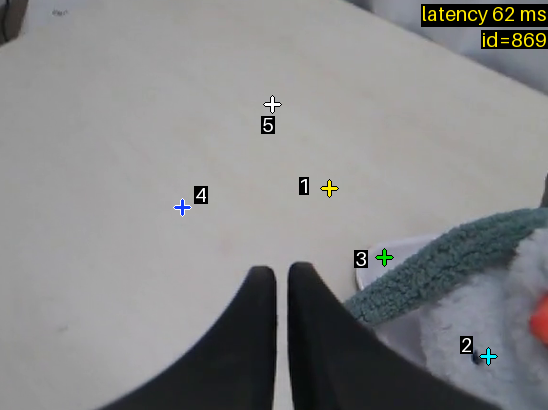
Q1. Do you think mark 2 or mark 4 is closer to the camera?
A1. mark 2

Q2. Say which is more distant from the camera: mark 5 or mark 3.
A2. mark 5

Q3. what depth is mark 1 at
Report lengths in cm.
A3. 46.0 cm

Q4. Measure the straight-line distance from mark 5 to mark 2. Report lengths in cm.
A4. 34.4 cm

